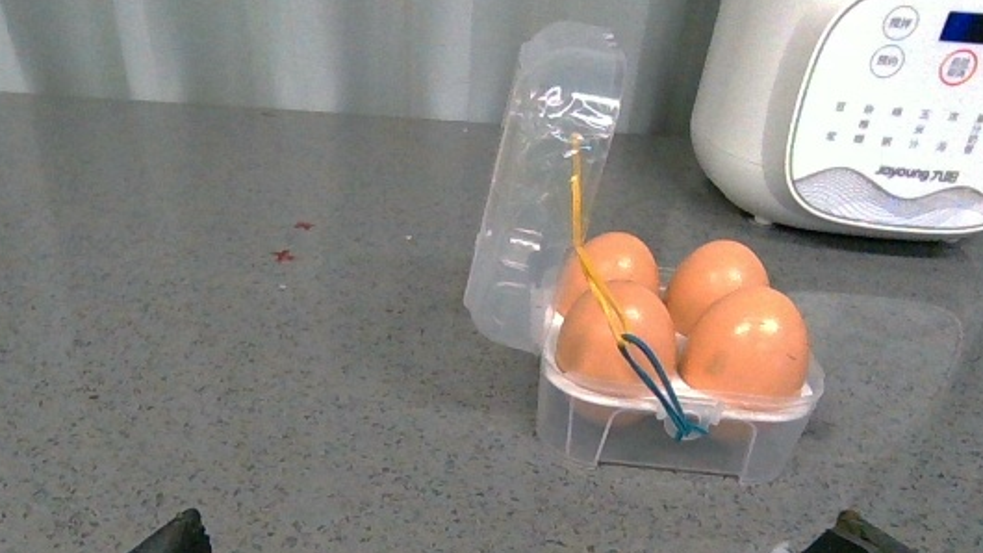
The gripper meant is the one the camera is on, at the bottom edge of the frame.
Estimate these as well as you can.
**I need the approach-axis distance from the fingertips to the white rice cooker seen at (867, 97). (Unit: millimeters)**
358 millimeters

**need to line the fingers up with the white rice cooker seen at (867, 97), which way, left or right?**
Right

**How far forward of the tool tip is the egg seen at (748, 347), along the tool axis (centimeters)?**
14.2 centimeters

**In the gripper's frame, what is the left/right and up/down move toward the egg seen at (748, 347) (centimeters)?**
9.3 centimeters right, 4.4 centimeters down

